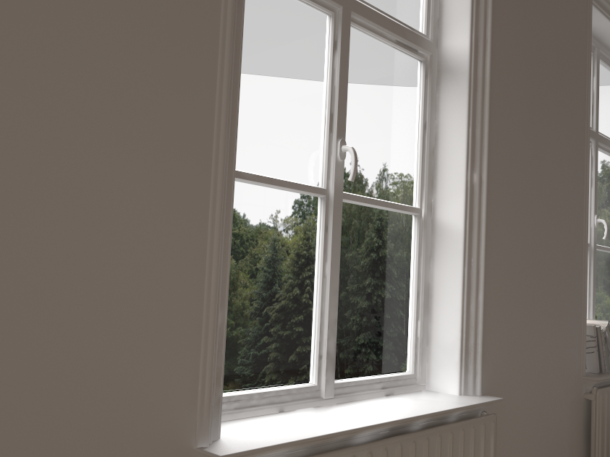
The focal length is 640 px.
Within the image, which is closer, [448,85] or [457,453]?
[457,453]

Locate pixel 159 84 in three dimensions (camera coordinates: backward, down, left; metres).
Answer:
(-1.37, -0.30, 0.31)

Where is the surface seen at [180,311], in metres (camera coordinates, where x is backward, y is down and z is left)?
(-1.39, 0.18, 0.27)

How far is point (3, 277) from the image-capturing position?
114 centimetres

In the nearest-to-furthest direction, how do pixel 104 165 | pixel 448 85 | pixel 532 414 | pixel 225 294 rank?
pixel 104 165
pixel 225 294
pixel 448 85
pixel 532 414

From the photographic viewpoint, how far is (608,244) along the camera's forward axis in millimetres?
3791

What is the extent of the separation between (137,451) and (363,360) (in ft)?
3.26

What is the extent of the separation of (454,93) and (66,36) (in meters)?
1.53

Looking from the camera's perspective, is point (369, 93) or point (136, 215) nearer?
point (136, 215)

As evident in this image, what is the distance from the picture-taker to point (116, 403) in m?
1.28

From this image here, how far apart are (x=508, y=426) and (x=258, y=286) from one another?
4.08ft

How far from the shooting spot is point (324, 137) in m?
2.03

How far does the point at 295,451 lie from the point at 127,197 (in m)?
0.75

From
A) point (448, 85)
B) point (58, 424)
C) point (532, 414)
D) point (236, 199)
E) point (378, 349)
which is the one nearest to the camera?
point (58, 424)

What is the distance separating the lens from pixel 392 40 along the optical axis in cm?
227

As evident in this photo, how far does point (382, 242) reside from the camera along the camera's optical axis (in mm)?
2235

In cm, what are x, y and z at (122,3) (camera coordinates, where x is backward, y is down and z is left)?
(-131, -45, 37)

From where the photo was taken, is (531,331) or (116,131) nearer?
(116,131)

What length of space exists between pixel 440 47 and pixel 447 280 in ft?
2.91

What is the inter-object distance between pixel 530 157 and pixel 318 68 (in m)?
1.08

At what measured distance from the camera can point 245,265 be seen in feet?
5.88

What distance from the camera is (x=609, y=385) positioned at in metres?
3.11

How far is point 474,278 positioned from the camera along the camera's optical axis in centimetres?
229
